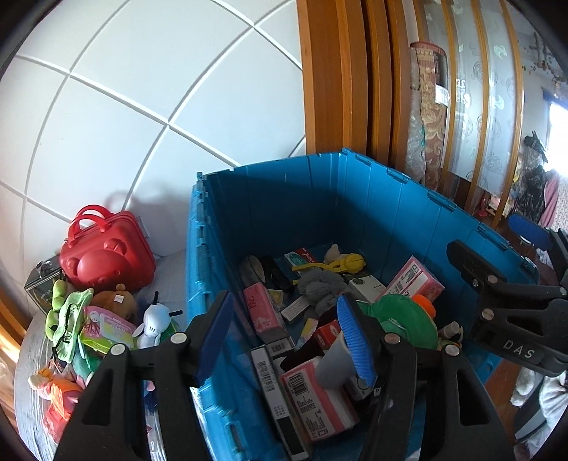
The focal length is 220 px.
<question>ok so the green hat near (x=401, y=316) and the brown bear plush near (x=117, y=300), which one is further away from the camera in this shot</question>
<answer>the brown bear plush</answer>
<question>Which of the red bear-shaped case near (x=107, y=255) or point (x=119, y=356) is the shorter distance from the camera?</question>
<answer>point (x=119, y=356)</answer>
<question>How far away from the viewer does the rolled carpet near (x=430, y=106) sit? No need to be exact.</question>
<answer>28in</answer>
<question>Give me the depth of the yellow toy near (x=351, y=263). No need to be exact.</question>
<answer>21in</answer>
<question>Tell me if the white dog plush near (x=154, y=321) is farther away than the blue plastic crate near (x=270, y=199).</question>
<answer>no</answer>
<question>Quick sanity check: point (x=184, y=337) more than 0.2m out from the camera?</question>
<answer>no</answer>
